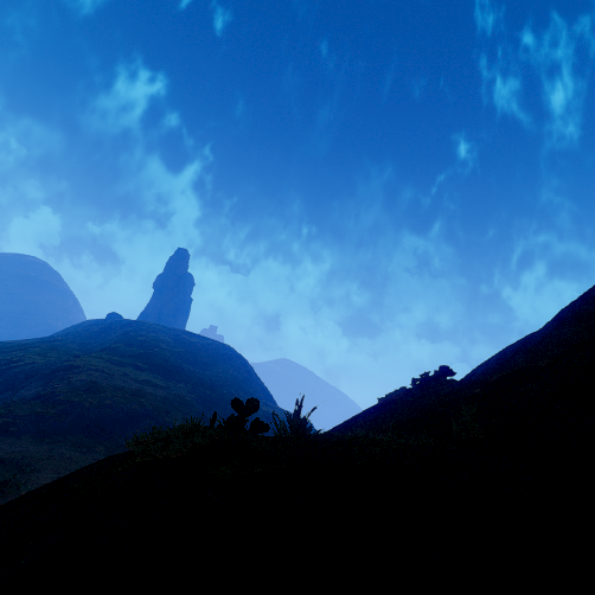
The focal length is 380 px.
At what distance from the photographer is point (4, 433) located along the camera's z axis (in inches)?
993

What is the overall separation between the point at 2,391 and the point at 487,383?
5082cm

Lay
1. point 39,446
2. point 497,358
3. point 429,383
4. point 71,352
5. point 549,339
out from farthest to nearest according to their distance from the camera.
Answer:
1. point 71,352
2. point 39,446
3. point 497,358
4. point 429,383
5. point 549,339

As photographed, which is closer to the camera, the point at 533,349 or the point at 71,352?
the point at 533,349

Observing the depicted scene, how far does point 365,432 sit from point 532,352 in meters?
6.34

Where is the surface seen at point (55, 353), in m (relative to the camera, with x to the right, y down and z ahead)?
(-36.84, 8.49, 59.89)

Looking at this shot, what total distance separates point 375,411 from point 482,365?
587cm

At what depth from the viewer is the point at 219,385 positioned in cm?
6436

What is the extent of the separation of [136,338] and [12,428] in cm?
4542

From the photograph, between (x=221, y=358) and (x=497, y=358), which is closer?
(x=497, y=358)

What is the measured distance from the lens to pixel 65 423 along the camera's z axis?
94.7 feet

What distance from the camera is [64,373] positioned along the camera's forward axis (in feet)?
138

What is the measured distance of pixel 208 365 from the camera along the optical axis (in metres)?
71.0

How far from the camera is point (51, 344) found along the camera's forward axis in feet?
219

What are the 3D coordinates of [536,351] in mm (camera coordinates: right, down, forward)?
(5203, 1163, 8028)

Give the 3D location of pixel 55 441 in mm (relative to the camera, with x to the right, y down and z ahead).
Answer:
(-16269, 9662, 26551)

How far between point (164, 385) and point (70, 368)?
12065 millimetres

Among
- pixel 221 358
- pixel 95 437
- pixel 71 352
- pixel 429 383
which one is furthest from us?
pixel 221 358

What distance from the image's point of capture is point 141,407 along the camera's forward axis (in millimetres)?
36105

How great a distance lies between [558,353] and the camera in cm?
588

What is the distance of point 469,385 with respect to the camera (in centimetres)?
649

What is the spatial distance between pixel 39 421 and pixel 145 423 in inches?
317

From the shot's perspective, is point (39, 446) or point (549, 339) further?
point (39, 446)
